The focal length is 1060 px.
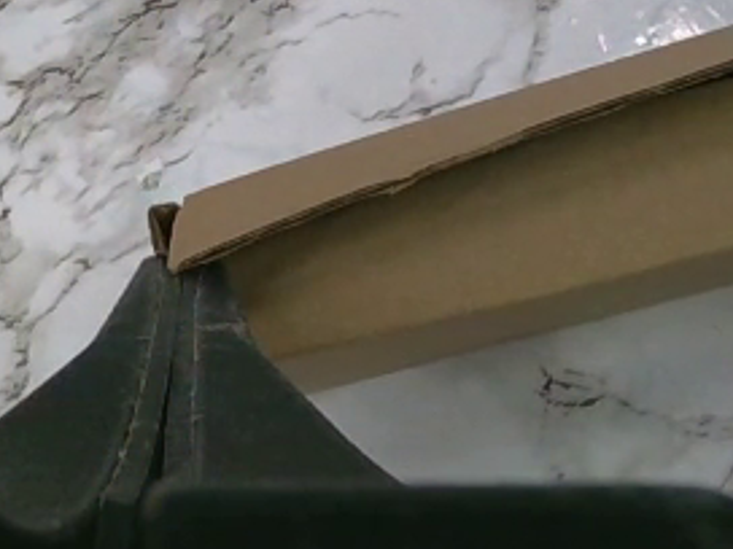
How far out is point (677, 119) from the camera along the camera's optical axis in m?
0.156

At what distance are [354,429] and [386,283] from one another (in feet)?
0.281

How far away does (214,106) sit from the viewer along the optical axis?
24.2 cm

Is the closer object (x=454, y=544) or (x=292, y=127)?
(x=454, y=544)

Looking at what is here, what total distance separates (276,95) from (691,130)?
11.2 centimetres

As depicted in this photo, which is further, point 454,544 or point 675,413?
point 675,413

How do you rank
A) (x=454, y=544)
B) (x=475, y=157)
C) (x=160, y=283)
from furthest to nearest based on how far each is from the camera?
(x=475, y=157), (x=160, y=283), (x=454, y=544)

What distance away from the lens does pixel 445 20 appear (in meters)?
0.246

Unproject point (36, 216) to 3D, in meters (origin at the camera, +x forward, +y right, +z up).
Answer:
(0.237, -0.076, 0.013)

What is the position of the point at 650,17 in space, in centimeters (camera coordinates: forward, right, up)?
(24.7, 6.5, 6.0)

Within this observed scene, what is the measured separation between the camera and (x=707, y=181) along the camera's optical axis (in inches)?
6.08

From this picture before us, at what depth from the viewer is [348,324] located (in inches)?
5.87

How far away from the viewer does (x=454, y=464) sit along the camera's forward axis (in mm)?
229

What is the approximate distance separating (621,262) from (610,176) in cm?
1.2

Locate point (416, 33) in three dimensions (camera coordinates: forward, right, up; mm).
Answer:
(246, 11, 56)

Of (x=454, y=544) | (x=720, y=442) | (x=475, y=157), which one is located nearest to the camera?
(x=454, y=544)

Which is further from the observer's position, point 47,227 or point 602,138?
point 47,227

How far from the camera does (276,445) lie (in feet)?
0.277

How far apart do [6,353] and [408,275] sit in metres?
0.119

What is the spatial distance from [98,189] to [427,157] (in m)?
0.117

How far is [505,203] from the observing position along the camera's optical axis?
15.2cm

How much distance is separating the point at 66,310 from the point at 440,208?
0.114 meters

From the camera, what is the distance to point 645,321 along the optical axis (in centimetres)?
23.4
